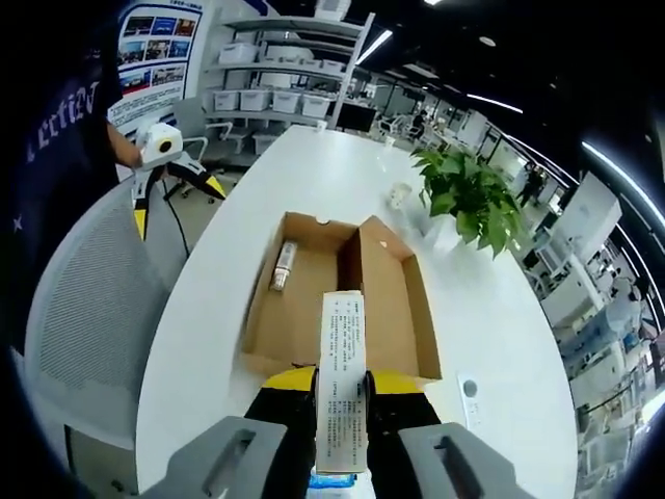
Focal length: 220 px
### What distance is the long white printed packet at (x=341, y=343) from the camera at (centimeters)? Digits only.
12.2

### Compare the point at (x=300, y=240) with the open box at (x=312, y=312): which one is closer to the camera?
open box at (x=312, y=312)

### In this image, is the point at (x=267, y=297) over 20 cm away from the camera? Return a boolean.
True

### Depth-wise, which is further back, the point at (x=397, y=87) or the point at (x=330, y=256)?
point at (x=397, y=87)

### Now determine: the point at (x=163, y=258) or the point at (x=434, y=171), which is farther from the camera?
point at (x=434, y=171)

